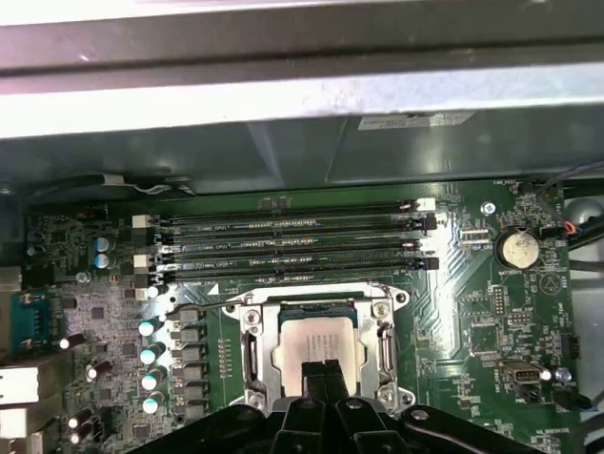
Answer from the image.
How far from the camera would you say the surface at (41,115) is? Tell me briefly. Maybe 6.2 cm.
How far from the camera would you say the surface at (27,269) is? Tell me briefly. Maybe 18.9 cm.
How far from the camera would you say the surface at (217,340) is? Tell me briefly. Maybe 20.8 cm.
